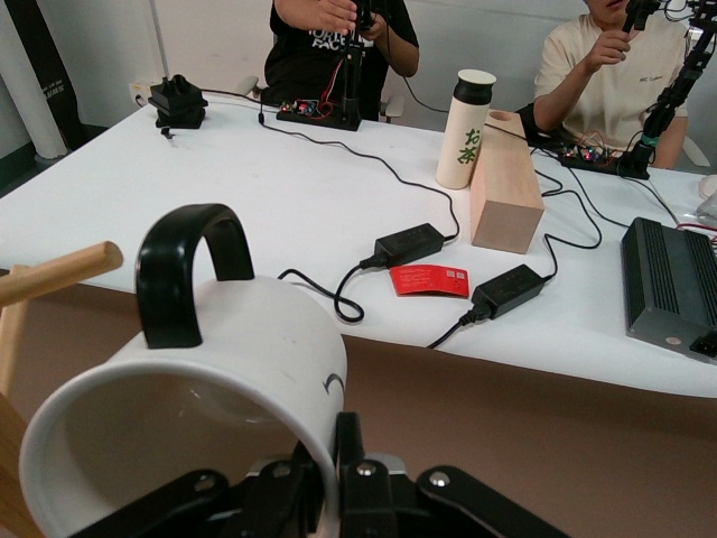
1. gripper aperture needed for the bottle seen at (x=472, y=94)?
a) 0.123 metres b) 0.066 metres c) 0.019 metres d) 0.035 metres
b
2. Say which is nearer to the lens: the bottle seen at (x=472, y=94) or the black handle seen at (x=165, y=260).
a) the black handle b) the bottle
a
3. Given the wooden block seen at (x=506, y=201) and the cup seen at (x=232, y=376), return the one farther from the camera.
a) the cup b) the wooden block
b
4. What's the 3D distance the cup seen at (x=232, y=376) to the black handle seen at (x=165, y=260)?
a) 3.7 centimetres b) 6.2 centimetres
a
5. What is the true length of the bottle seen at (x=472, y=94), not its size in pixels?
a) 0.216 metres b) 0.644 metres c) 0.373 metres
a
